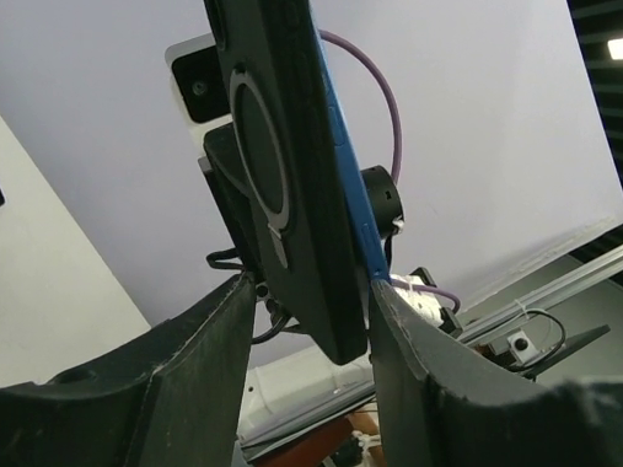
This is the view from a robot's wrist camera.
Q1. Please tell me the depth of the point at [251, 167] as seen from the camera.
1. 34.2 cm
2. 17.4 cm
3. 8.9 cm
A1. 2

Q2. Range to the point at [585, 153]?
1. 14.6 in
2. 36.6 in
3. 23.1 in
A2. 2

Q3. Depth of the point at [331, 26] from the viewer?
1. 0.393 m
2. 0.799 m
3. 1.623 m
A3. 2

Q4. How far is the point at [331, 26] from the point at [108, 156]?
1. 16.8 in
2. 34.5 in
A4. 1

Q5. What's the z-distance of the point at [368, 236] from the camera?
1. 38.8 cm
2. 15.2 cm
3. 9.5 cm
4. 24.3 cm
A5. 2

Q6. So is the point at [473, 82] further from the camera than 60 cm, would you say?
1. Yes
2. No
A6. 1

